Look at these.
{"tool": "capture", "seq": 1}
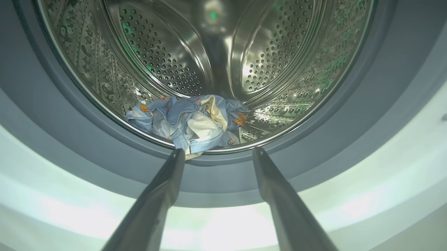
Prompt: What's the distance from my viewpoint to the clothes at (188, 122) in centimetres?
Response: 25.8 cm

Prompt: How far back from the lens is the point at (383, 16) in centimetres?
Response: 12.2 cm

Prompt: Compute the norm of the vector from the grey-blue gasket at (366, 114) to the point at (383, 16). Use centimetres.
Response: 7.7 cm

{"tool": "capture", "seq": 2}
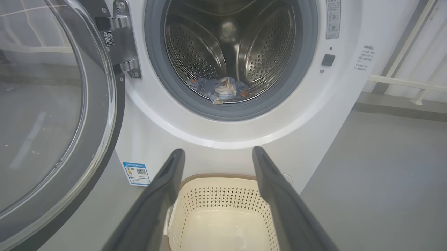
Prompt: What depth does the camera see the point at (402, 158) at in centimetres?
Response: 77.6 cm

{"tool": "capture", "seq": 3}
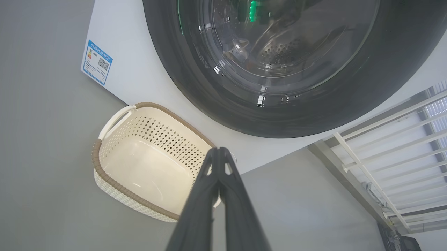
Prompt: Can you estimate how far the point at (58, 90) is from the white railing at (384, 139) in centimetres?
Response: 193.8 cm

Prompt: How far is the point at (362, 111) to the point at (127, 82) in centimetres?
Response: 53.2 cm

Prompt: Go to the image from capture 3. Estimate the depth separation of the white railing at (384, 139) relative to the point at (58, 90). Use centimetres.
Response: 90.7 cm

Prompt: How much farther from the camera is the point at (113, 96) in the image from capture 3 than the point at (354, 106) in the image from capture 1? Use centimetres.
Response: 35.2 cm

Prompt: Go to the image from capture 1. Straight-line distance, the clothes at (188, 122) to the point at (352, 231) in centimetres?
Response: 25.1 cm

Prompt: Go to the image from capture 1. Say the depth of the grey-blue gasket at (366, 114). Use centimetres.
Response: 13.5 cm

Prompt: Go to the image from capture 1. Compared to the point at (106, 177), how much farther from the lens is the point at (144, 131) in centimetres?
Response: 6.9 cm

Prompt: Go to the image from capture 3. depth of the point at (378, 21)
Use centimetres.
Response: 24.4 cm

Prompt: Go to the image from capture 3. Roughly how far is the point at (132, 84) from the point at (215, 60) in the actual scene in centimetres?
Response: 24.2 cm

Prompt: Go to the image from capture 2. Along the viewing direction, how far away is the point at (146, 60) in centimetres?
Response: 33.4 cm

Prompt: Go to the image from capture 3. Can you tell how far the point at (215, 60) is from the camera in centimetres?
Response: 35.2 cm

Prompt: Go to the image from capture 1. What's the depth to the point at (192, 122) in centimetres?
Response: 25.8 cm

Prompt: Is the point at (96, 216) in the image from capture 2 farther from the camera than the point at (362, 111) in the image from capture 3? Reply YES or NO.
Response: YES

